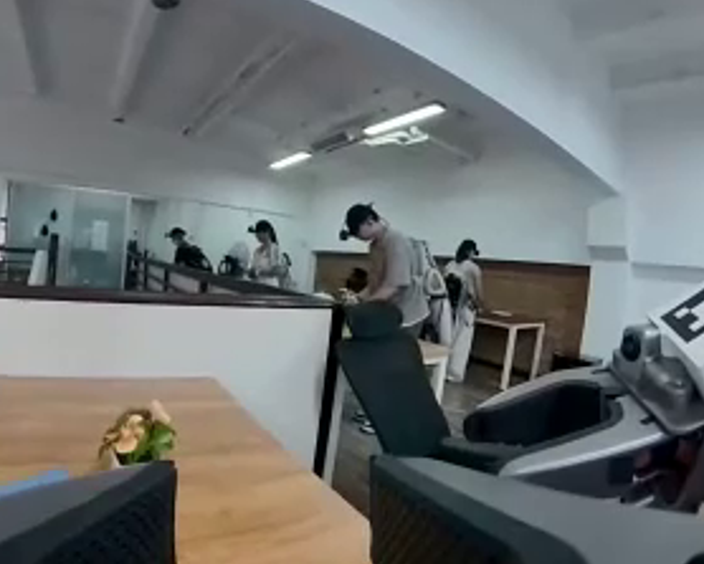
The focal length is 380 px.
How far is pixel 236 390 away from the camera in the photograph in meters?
1.209

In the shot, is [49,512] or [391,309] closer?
[49,512]

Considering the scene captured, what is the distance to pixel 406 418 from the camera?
1.335 metres

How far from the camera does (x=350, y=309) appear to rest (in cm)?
139.3

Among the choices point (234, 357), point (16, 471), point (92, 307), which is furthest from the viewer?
point (234, 357)

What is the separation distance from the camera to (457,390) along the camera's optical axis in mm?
3807

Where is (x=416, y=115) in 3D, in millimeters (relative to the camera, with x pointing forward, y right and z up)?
(4247, 791, 1912)

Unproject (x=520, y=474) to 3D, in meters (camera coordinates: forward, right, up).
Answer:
(0.190, 0.092, -0.100)

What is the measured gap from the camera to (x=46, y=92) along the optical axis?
410.9 centimetres

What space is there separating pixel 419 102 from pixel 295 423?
444.7cm

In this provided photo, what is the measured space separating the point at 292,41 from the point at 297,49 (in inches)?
10.15

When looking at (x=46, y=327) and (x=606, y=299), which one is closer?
(x=46, y=327)

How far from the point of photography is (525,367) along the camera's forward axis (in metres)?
4.384

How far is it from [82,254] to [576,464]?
6.124 m

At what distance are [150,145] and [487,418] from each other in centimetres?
618.4

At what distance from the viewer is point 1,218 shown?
4.049 metres

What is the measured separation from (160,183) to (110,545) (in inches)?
238.52

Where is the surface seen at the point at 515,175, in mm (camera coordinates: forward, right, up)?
(4695, 2082, 1309)

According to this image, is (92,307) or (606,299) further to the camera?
(606,299)

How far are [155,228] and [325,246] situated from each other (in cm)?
267.8

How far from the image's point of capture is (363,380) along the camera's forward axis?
4.209 ft

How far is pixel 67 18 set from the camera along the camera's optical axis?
284.2 centimetres

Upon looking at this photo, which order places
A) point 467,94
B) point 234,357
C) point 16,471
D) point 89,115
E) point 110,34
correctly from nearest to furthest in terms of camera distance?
point 16,471, point 234,357, point 467,94, point 110,34, point 89,115
